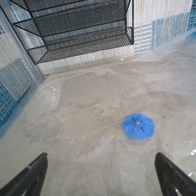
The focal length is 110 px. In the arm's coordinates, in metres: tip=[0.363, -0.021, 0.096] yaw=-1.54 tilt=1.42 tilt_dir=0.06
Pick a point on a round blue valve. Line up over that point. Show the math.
Round blue valve: pixel (139, 126)
Going straight down, the gripper lands at: (114, 189)
Error right in the image ≈ 0.051 m
Error up in the image ≈ 0.075 m
Image right, in the arm's axes = (cos(yaw), sin(yaw)) = (cos(-1.54), sin(-1.54)) = (0.031, -1.000)
Image up, in the arm's axes = (-sin(yaw), cos(yaw)) = (1.000, 0.031)
Move = error right × image right + error up × image up = 0.051 × (0.031, -1.000) + 0.075 × (1.000, 0.031) = (0.077, -0.049) m
Goal = tip + move = (0.363, -0.021) + (0.077, -0.049) = (0.440, -0.070) m
Length of the move = √(0.077² + (-0.049)²) = 0.091 m
Lined up before the move (within 0.02 m)? 0.091 ≥ 0.02, so no
